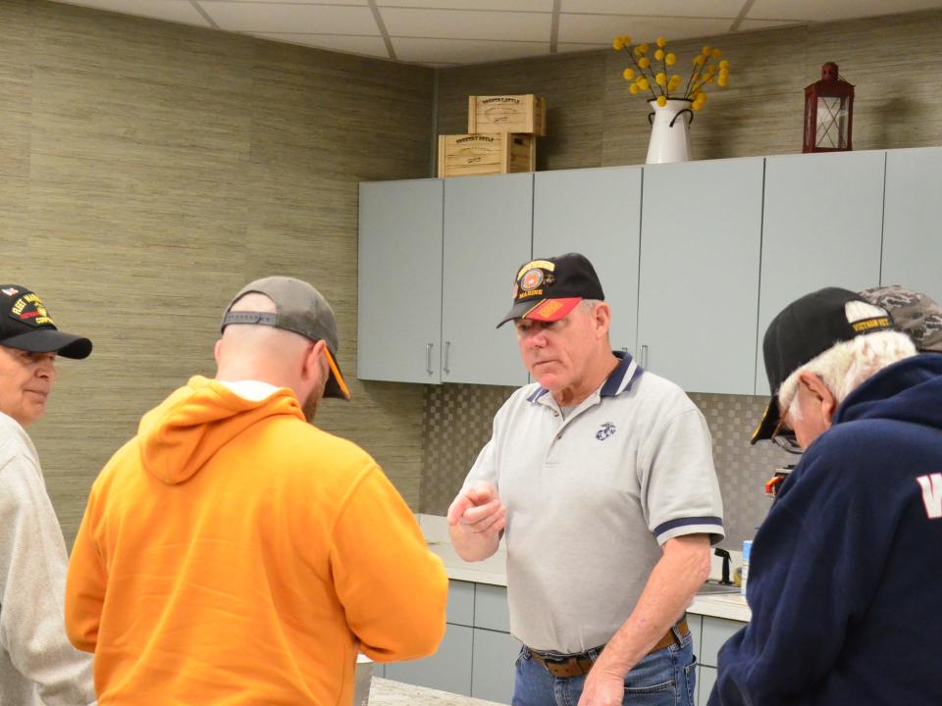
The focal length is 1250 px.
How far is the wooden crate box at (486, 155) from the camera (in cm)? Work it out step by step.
Edges: (437, 156), (536, 151)
Real size ~ 38.2 cm
Size in pixels = sqrt((536 - 437)**2 + (156 - 151)**2) = 99 px
Distance from the camera = focal length * real size / size in pixels = 1250 * 38.2 / 99 = 482.3 cm
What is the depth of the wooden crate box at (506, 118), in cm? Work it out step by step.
Edges: (467, 113), (545, 115)
Real size ~ 30.0 cm
Size in pixels = sqrt((545 - 467)**2 + (115 - 113)**2) = 78 px
Distance from the camera = focal length * real size / size in pixels = 1250 * 30.0 / 78 = 480.8 cm
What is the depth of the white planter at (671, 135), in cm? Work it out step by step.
Edges: (670, 99), (666, 163)
Real size ~ 22.8 cm
Size in pixels = sqrt((670 - 666)**2 + (163 - 99)**2) = 64 px
Distance from the camera = focal length * real size / size in pixels = 1250 * 22.8 / 64 = 445.3 cm
